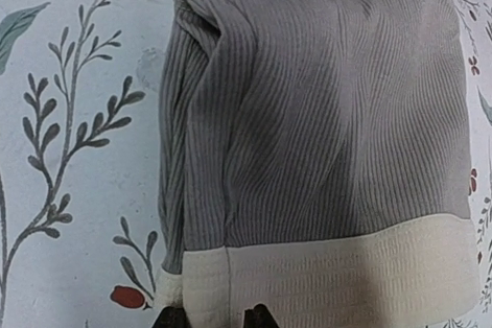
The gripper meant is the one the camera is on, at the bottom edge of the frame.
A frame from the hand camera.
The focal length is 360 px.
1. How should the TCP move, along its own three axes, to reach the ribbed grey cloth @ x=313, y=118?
Right by 0.031 m, up by 0.047 m, forward by 0.037 m
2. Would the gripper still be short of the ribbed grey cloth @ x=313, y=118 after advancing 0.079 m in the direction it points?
No
